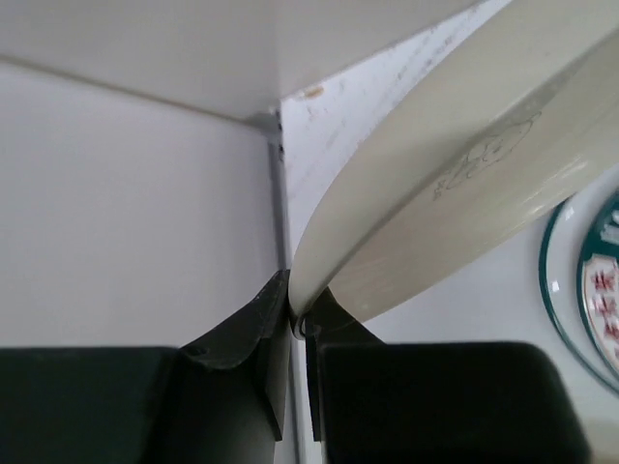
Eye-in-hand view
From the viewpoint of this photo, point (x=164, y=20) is 31.5 cm away.
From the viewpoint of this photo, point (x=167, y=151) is 48.0 cm away.
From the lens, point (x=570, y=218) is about 25.3 cm away.
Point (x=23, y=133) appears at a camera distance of 37.4 cm.
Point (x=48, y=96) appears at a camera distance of 39.3 cm.
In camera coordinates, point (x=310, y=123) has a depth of 44.7 cm.
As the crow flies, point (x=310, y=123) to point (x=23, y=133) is 29.8 cm.
